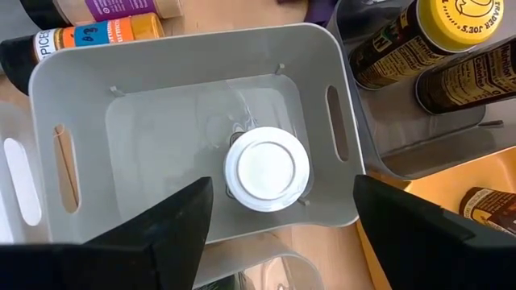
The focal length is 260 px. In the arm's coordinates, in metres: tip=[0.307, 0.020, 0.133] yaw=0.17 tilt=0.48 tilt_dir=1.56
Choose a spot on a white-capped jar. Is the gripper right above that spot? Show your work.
White-capped jar: at (266, 168)
Where the gripper would land: (270, 185)
Error right in the image: about -0.002 m
Error up in the image: about 0.010 m
Image right, in the arm's axes = (cos(yaw), sin(yaw)) = (cos(0.17), sin(0.17)) = (0.986, 0.169)
Image up, in the arm's axes = (-sin(yaw), cos(yaw)) = (-0.169, 0.986)
Move = error right * image right + error up * image up = -0.002 * (0.986, 0.169) + 0.010 * (-0.169, 0.986) = (-0.004, 0.010) m
Target = tip + move = (0.307, 0.020) + (-0.004, 0.010) = (0.303, 0.030) m
Distance to move = sqrt((-0.004)^2 + 0.010^2) = 0.011 m
Lined up (within 0.02 m)? 0.011 < 0.02, so yes
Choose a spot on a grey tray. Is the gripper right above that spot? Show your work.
Grey tray: at (72, 89)
Where the gripper would land: (270, 185)
Error right in the image: about -0.131 m
Error up in the image: about 0.064 m
Image right, in the arm's axes = (cos(yaw), sin(yaw)) = (cos(0.17), sin(0.17)) = (0.986, 0.169)
Image up, in the arm's axes = (-sin(yaw), cos(yaw)) = (-0.169, 0.986)
Move = error right * image right + error up * image up = -0.131 * (0.986, 0.169) + 0.064 * (-0.169, 0.986) = (-0.140, 0.041) m
Target = tip + move = (0.307, 0.020) + (-0.140, 0.041) = (0.167, 0.061) m
Distance to move = sqrt((-0.140)^2 + 0.041^2) = 0.146 m
Lined up (within 0.02 m)? 0.146 >= 0.02, so no
